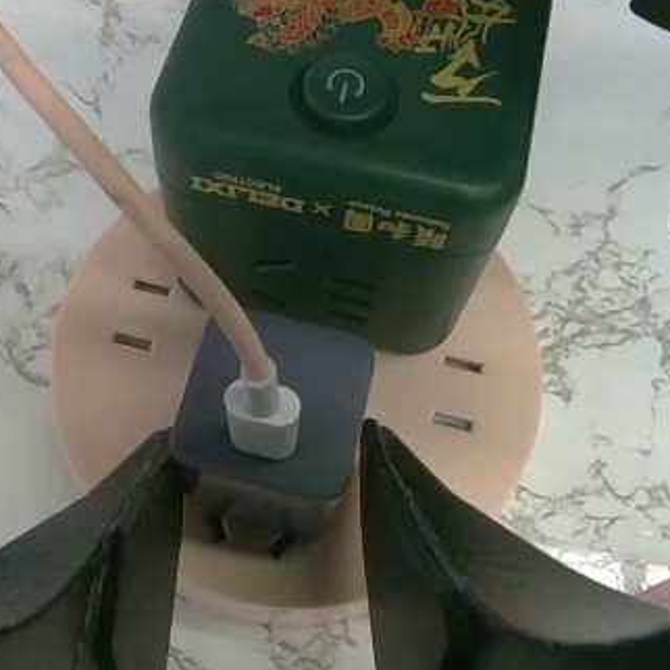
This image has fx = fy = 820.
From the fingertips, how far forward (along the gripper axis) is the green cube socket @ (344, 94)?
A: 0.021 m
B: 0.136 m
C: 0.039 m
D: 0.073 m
A: 0.021 m
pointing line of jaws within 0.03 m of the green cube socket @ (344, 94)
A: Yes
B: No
B: No
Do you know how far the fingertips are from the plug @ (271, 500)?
0.016 m
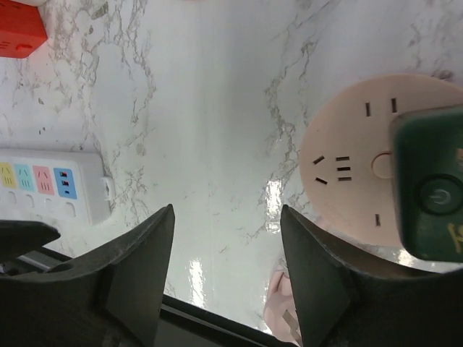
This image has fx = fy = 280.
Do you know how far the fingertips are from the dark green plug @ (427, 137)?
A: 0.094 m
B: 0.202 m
A: 0.094 m
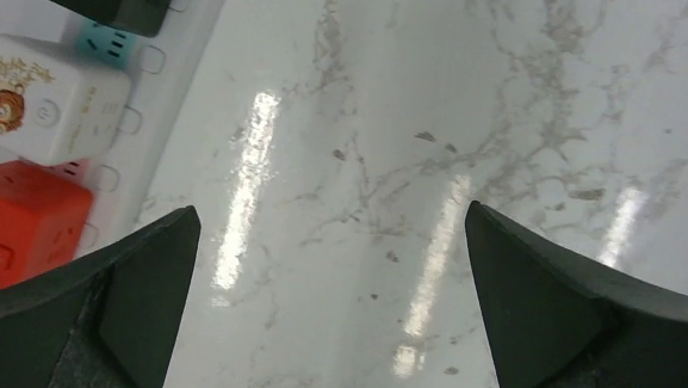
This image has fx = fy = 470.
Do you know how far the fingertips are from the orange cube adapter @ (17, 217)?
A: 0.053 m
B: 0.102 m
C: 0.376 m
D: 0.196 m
D: 0.196 m
